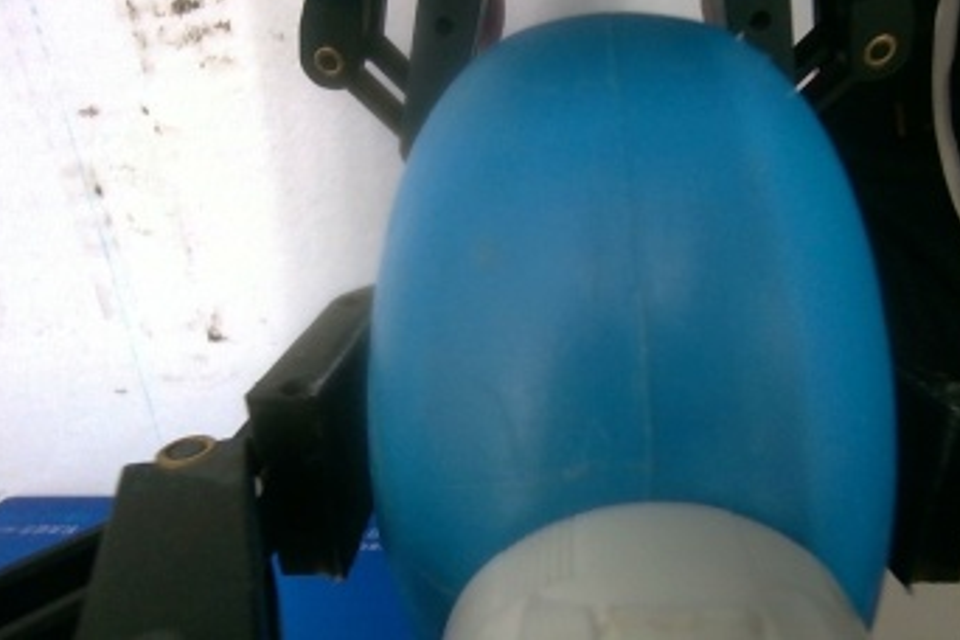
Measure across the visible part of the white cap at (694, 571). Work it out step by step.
Physical span: about 3.3 cm
Edge pixels: (481, 571), (826, 571)
Span in pixels = 826 - 481 = 345 px
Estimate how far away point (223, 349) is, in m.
0.28
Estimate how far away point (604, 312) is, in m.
0.06
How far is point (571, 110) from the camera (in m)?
0.07
